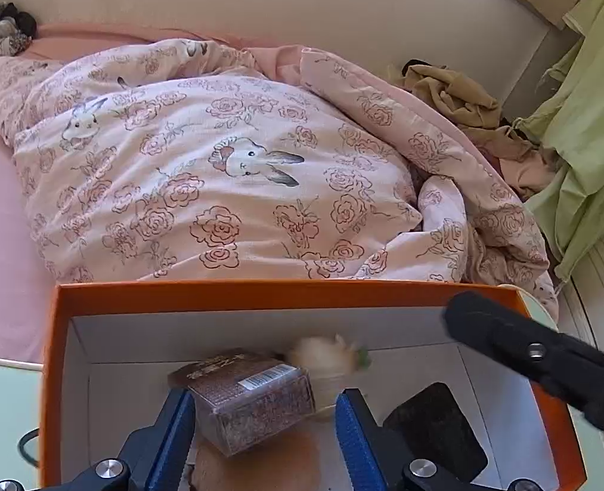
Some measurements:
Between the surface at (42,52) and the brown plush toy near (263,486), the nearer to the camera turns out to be the brown plush toy near (263,486).
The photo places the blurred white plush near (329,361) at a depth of 16.3 cm.
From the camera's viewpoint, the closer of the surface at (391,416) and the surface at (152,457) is the surface at (152,457).
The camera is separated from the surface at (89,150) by 31.4 cm.
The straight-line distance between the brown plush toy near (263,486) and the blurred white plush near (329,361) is 6.5 cm.
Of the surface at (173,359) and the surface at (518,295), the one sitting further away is the surface at (518,295).
